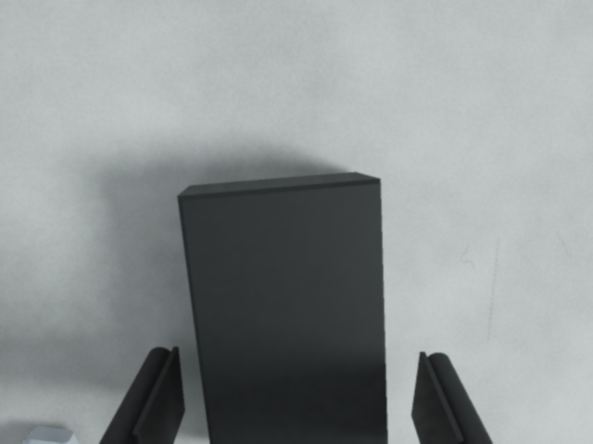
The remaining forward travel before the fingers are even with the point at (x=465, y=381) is 0.019 meters.
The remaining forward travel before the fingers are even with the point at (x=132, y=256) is 0.012 meters.
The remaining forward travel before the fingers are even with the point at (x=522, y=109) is 0.034 meters.
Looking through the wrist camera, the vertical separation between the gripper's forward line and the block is 0.027 meters up.
